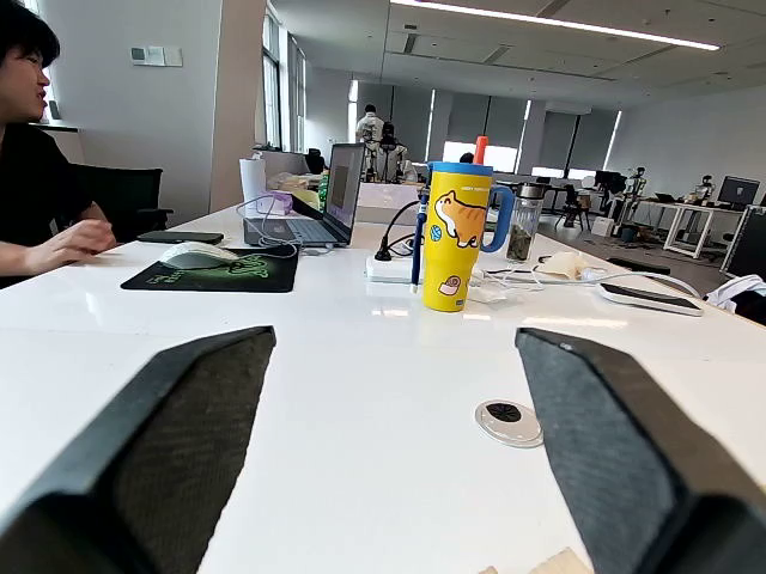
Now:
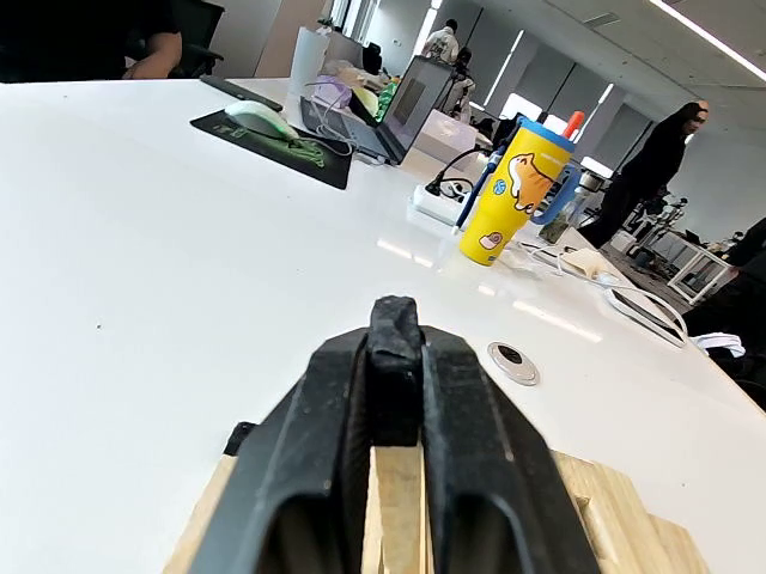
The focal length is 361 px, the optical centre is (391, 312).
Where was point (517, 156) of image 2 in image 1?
[439, 198]
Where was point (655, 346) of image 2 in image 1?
[671, 325]
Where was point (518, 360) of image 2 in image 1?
[516, 416]
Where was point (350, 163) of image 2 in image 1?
[296, 262]
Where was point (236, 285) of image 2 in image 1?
hidden
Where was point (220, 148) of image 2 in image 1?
[154, 301]
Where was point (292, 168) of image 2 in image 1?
[235, 290]
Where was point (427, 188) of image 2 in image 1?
[377, 257]
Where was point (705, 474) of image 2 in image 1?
out of view
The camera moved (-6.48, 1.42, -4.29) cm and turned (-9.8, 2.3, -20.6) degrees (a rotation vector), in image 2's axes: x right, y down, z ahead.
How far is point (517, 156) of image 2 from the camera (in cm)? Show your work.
In image 1: (439, 198)
Lens distortion: small
Corrected for the turn = (439, 198) rotated by (9.8, -2.3, 20.6) degrees = (478, 152)
Parallax in x = 478 - 517 = -39 px
Pixels from centre = 478 - 391 = 87 px
Depth = (focal length · move right - pixels from centre · move ahead) / parallax = (361 · (-6.48) - 87 · (-4.29)) / (-39) = (-2339.28 - (-373.23)) / (-39) = -1966.05 / (-39) = 50.4 cm
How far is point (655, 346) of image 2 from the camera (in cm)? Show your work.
In image 1: (671, 325)
Lens distortion: small
Corrected for the turn = (671, 325) rotated by (9.8, -2.3, 20.6) degrees = (634, 356)
Parallax in x = 634 - 655 = -21 px
Pixels from centre = 634 - 391 = 243 px
Depth = (focal length · move right - pixels from centre · move ahead) / parallax = (361 · (-6.48) - 243 · (-4.29)) / (-21) = (-2339.28 - (-1042.47)) / (-21) = -1296.81 / (-21) = 61.8 cm
